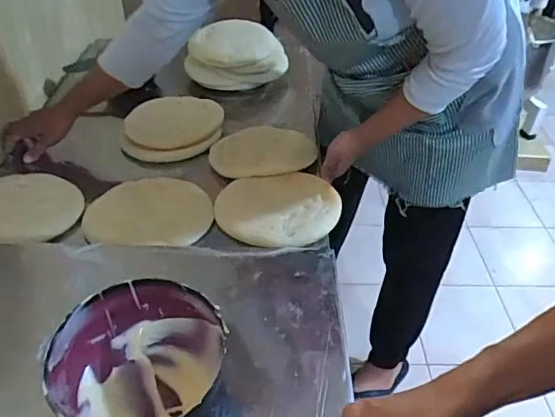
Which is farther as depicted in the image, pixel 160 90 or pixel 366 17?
pixel 160 90

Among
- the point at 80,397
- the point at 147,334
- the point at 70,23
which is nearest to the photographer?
the point at 80,397

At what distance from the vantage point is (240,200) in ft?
2.722

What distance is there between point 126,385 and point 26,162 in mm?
605

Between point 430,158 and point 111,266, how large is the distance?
59.9 centimetres

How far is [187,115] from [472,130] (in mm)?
569

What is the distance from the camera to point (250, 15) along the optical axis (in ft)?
3.973

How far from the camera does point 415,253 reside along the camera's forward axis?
3.478 feet

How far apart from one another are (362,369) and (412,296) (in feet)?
1.050

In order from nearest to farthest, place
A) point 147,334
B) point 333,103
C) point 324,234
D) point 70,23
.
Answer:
point 147,334 < point 324,234 < point 333,103 < point 70,23

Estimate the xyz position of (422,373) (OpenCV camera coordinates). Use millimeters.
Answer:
(416, 473, 1419)

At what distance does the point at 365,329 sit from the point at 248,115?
2.648 feet

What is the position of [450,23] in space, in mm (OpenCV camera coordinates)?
(220, -236, 630)

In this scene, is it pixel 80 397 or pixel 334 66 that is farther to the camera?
pixel 334 66

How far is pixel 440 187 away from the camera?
954mm

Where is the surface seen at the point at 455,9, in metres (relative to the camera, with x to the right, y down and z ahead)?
(0.220, -0.247, 0.612)

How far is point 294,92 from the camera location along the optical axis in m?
1.186

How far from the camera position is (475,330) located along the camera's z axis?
1589 millimetres

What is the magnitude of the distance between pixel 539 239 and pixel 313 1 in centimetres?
152.9

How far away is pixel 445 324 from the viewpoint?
5.243ft

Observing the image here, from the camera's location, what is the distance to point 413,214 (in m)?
1.004

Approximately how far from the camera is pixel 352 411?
392 mm

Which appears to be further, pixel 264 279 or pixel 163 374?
pixel 264 279
